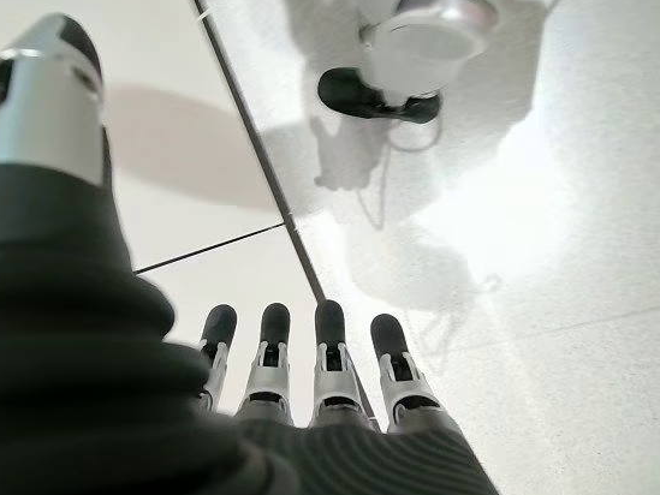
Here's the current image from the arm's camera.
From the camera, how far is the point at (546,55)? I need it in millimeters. Approximately 539 millimeters
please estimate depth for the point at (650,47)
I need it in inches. Approximately 20.4 inches
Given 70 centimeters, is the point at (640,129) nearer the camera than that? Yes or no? Yes
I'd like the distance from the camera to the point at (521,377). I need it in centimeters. Approximately 64.0 centimeters
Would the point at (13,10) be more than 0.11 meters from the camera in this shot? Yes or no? Yes
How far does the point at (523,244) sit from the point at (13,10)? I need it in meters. Approximately 0.637 meters
